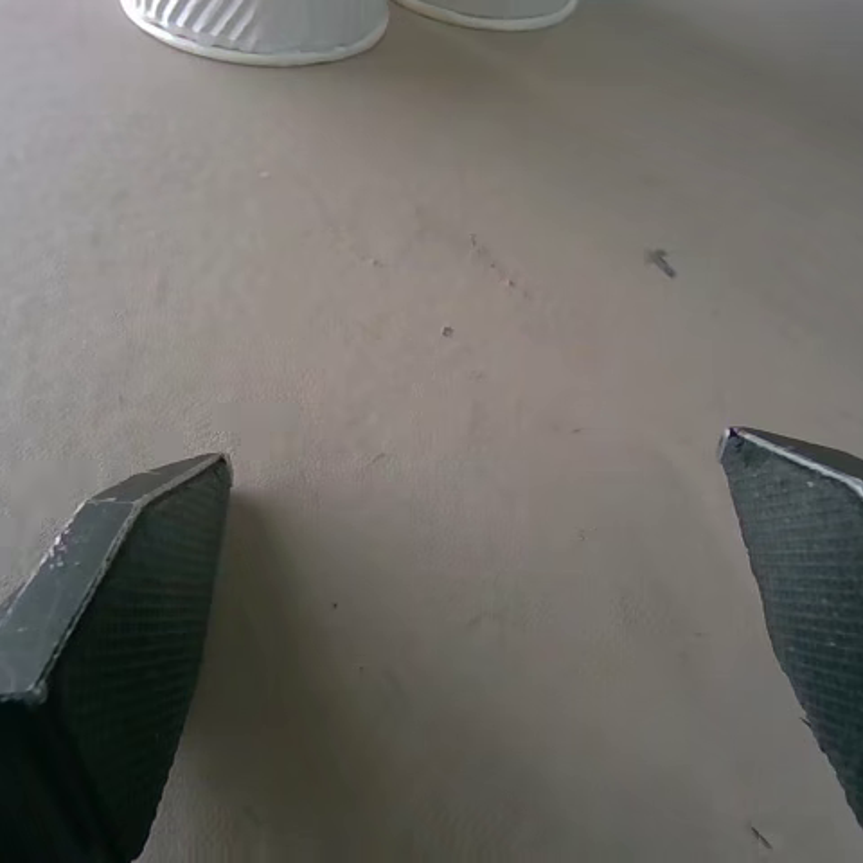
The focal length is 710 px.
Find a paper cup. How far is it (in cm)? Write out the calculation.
Position in the image: (240, 31)
Edge pixels: (148, 33), (383, 33)
Size in the image = 383 - 148 = 235 px
True size ≈ 5.8 cm
Distance from the camera = focal length × true size / size in the image = 710 × 5.8 / 235 = 17.5 cm
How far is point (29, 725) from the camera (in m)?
0.056
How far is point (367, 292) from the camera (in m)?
0.133
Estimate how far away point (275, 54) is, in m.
0.167
